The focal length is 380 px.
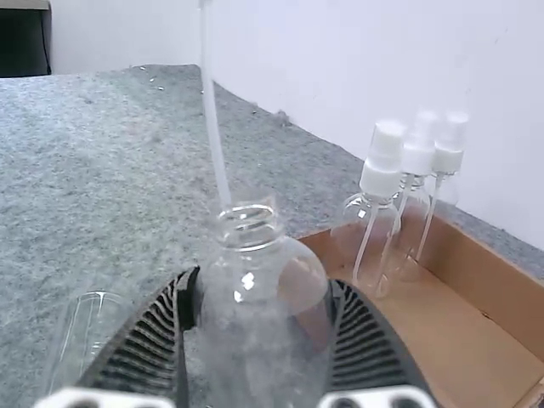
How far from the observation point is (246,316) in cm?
10.9

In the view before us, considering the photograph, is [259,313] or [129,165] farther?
[129,165]

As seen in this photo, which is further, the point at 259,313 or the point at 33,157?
the point at 33,157

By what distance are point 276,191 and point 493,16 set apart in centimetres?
29.4

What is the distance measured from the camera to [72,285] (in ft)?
0.891

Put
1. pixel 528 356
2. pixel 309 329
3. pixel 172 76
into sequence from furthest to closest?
1. pixel 172 76
2. pixel 528 356
3. pixel 309 329

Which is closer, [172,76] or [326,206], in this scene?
[326,206]

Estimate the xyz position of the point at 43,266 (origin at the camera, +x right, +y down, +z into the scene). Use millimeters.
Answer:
(-172, 45, 280)

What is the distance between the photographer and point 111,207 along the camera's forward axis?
0.350m

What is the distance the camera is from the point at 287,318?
0.109 metres

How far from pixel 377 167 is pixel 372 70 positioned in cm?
32.8

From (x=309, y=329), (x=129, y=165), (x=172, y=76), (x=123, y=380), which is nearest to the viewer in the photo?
(x=123, y=380)

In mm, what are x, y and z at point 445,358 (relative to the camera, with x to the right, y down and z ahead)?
(119, 111, 277)

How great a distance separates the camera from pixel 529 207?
1.410ft

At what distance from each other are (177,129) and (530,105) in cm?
41.5

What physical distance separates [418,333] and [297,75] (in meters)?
0.447

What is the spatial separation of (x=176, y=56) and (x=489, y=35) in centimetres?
58.4

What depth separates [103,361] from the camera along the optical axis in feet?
0.273

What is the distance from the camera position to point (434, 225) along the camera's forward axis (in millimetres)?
340

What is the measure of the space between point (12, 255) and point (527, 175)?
1.624 feet

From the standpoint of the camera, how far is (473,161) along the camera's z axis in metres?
0.458

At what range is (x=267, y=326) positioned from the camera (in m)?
0.109

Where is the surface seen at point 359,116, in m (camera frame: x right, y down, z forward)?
(0.115, -0.127, 0.552)
